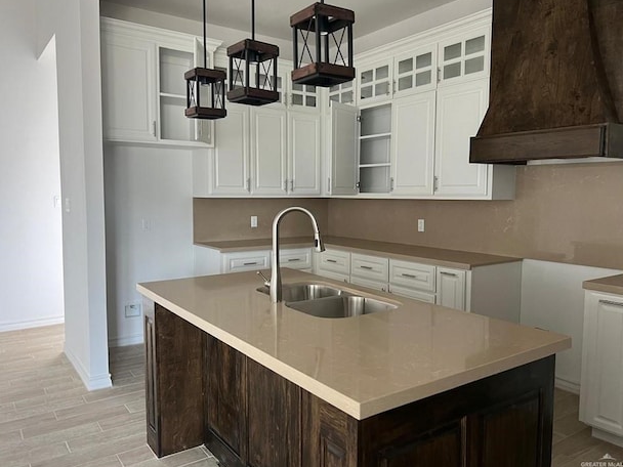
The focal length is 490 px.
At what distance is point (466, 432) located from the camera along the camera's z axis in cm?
151

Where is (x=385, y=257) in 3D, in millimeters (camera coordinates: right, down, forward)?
(626, 203, 4137)

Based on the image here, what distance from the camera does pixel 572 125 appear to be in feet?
9.17

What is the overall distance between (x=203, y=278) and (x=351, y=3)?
9.09 feet

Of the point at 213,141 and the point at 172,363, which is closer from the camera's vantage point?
the point at 172,363

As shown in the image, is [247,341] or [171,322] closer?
[247,341]

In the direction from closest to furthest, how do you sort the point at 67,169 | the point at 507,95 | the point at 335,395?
the point at 335,395
the point at 507,95
the point at 67,169

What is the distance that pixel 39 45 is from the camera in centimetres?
475

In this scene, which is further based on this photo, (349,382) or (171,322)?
(171,322)

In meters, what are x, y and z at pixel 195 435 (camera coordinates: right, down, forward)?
(-0.63, 1.10, 2.67)

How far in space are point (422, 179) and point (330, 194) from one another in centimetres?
113

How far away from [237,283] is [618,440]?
89.8 inches

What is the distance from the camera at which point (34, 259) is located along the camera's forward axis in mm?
5067

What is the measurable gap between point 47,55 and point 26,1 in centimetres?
63

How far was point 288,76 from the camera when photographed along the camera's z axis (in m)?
4.81

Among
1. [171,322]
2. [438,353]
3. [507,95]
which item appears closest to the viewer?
[438,353]

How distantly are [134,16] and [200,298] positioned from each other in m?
3.23

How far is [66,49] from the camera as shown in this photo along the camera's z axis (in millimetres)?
3655

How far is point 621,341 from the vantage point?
2613 millimetres

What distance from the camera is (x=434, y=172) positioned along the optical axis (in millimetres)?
3972

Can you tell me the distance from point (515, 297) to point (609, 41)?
1841 mm

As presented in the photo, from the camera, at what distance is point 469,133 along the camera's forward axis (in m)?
3.67

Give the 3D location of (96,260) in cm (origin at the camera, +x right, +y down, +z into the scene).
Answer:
(-152, 19, 347)
